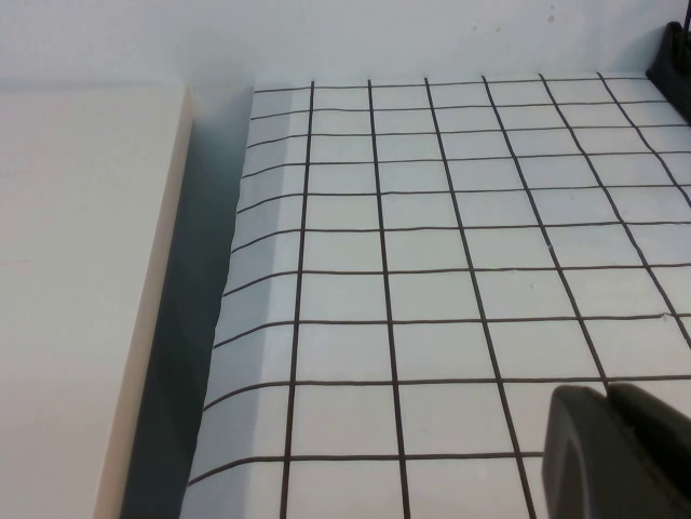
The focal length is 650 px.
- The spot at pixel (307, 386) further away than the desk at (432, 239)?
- No.
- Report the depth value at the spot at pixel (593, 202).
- 44.2 centimetres.
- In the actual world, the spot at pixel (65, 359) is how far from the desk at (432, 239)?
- 22.2 centimetres.
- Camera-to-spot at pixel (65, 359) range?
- 33.7 centimetres.
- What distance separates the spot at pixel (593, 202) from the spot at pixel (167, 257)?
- 28.4 centimetres.
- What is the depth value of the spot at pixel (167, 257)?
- 43.1 centimetres.
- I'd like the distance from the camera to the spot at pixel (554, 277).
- 38.4 centimetres.
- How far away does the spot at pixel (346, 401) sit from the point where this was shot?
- 31.6 centimetres.
